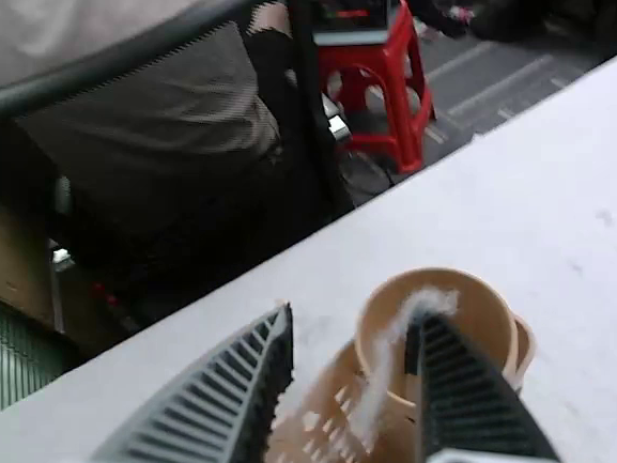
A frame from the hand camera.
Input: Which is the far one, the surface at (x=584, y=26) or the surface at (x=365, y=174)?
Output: The surface at (x=584, y=26).
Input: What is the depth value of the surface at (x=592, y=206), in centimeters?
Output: 41.6 centimetres.
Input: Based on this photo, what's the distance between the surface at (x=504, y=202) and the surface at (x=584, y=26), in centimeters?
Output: 138.4 centimetres.
